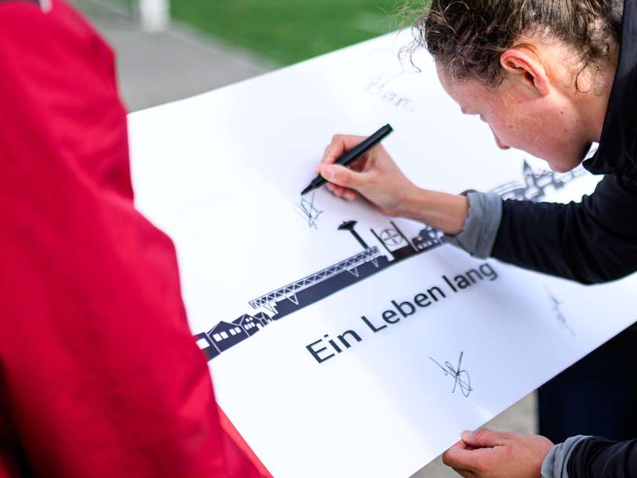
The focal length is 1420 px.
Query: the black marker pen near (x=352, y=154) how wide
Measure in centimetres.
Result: 1 centimetre.
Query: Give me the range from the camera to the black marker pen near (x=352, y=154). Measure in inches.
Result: 59 inches.
